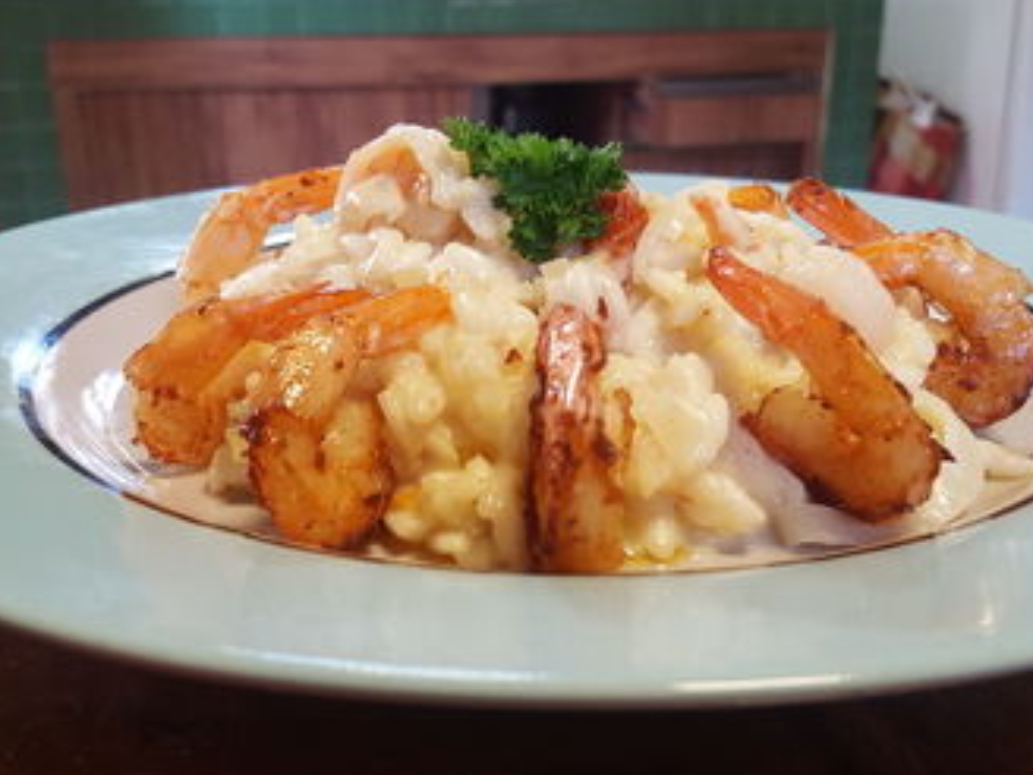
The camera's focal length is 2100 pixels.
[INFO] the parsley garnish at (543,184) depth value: 40 centimetres.
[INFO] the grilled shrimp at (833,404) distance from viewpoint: 36 centimetres.
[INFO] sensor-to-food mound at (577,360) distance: 35 centimetres.
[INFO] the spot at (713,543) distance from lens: 36 centimetres.
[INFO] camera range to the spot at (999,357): 40 centimetres.
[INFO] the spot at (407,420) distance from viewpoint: 36 centimetres.
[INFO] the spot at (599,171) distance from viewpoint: 40 centimetres.
